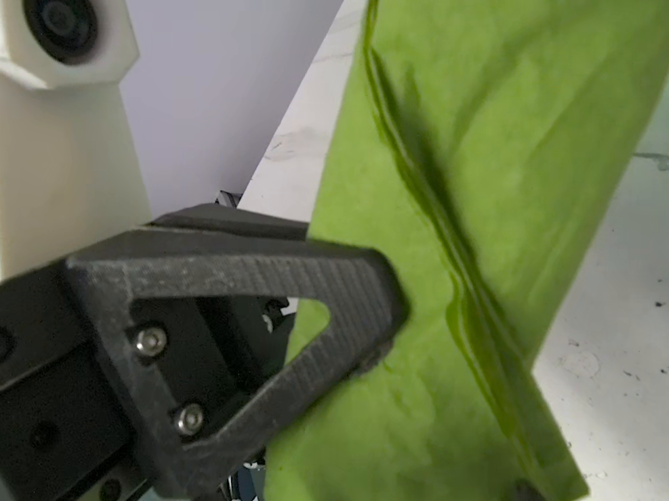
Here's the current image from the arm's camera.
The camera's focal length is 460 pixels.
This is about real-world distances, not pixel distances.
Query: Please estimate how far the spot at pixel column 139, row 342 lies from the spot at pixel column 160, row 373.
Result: They're about 0.9 cm apart.
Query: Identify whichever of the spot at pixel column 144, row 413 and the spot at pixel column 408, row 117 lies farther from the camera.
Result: The farther one is the spot at pixel column 144, row 413.
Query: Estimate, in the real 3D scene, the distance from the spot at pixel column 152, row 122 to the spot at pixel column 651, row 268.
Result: About 51.5 cm apart.
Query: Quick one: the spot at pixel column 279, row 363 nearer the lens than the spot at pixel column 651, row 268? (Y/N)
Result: Y
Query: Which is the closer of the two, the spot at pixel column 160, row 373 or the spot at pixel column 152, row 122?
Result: The spot at pixel column 160, row 373 is closer to the camera.
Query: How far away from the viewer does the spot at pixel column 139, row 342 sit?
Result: Close to 11.2 cm.
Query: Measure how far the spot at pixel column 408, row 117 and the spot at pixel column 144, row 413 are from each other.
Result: roughly 9.4 cm
